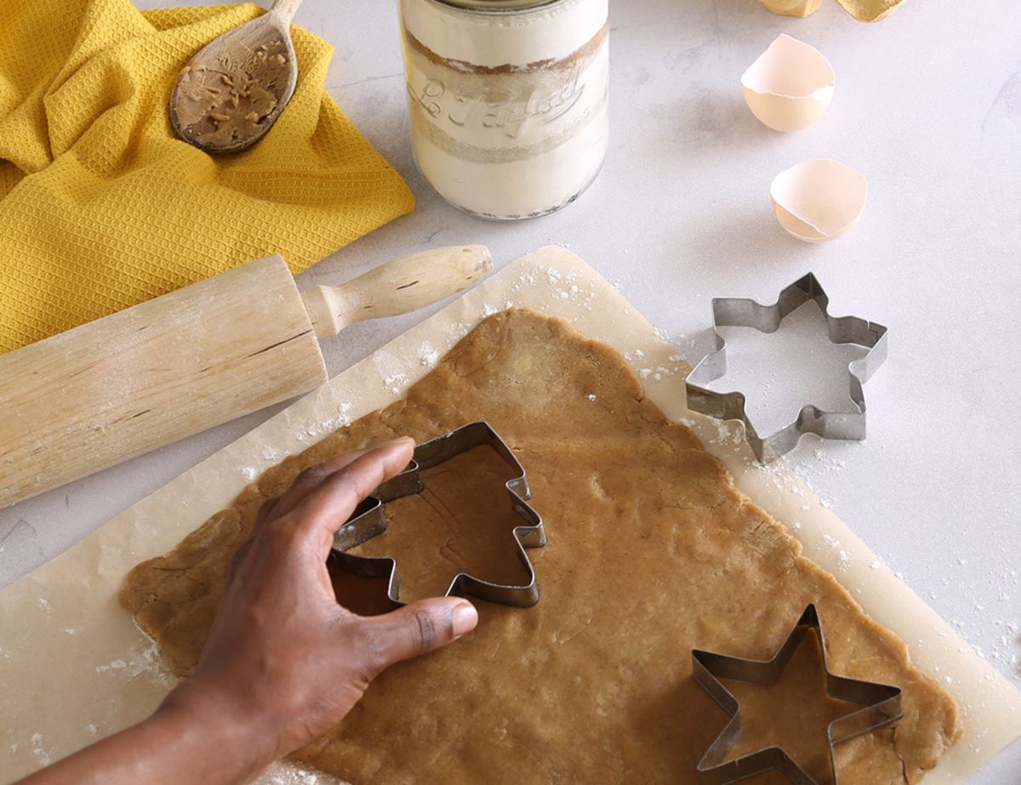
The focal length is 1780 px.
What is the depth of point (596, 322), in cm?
79.8
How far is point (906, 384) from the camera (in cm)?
78.1
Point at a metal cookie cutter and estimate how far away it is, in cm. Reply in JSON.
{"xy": [414, 485], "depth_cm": 74.3}
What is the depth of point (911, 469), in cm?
75.5
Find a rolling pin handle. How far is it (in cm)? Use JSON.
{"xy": [395, 288], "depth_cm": 77.9}
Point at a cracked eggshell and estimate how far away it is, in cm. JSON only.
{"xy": [788, 85], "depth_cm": 87.5}
